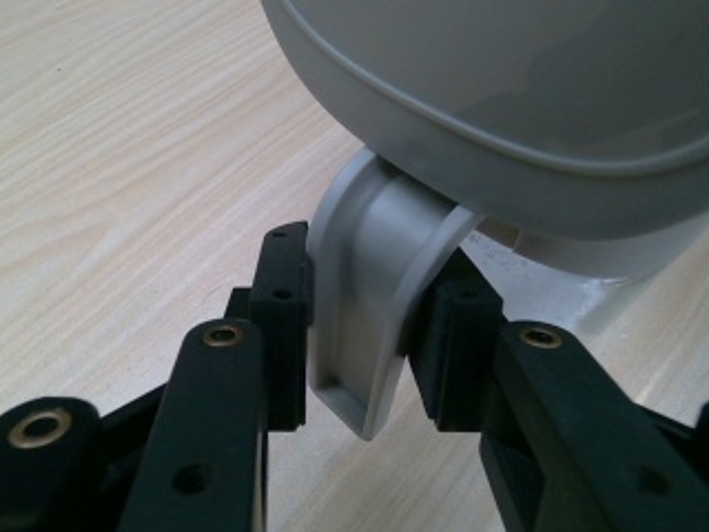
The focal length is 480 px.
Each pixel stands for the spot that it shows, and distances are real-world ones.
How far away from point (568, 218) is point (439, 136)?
0.087ft

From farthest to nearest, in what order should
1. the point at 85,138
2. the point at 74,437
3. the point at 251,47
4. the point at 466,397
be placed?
the point at 251,47, the point at 85,138, the point at 466,397, the point at 74,437

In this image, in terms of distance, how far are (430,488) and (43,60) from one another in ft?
0.979

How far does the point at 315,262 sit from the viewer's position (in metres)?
0.093

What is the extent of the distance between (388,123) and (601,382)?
0.048m

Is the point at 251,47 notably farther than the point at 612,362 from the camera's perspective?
Yes

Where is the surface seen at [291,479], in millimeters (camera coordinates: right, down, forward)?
(-18, 61, 135)

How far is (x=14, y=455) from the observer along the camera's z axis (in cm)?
5.2

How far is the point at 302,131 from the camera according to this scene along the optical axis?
0.226 meters

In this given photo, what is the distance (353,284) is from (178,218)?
4.92 inches

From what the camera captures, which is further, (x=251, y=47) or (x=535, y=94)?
(x=251, y=47)

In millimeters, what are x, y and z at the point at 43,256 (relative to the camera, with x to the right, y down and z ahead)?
(-123, -4, 181)

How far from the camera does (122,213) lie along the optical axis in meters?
0.194

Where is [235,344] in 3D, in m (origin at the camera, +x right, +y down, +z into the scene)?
(-0.018, 0.012, 0.072)

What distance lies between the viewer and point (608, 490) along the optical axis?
0.050 m

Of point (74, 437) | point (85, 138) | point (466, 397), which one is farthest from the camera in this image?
point (85, 138)

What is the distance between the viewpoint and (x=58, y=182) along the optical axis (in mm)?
205

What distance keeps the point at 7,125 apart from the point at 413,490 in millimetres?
250

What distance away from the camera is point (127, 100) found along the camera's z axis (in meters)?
0.240

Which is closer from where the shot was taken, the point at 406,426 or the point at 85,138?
the point at 406,426

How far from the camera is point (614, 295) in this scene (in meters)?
0.174

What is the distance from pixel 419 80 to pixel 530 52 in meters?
0.015

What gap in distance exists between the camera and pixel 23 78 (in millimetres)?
253
